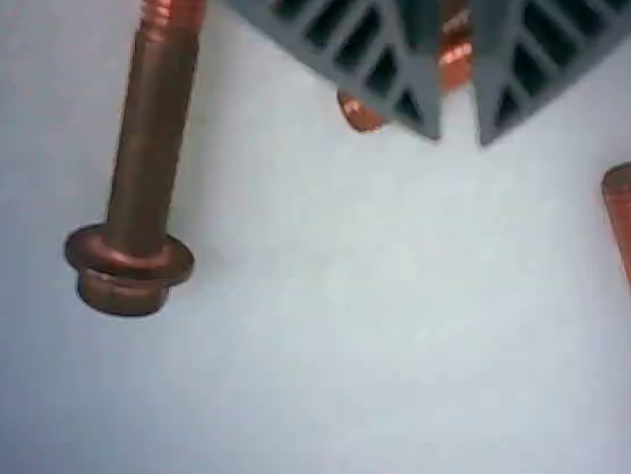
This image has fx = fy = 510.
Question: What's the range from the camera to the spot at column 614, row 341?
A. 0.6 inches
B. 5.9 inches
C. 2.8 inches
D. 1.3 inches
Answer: B. 5.9 inches

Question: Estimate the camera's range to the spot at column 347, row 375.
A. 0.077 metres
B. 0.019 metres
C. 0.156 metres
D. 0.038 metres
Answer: C. 0.156 metres

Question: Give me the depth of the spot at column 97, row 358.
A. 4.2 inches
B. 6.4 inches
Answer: B. 6.4 inches

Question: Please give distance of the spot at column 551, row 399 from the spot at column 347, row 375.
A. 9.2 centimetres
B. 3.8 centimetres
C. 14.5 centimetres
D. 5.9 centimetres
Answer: D. 5.9 centimetres

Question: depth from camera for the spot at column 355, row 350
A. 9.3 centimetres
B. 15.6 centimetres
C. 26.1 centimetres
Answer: B. 15.6 centimetres

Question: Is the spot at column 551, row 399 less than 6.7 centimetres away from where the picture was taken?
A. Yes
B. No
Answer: B. No

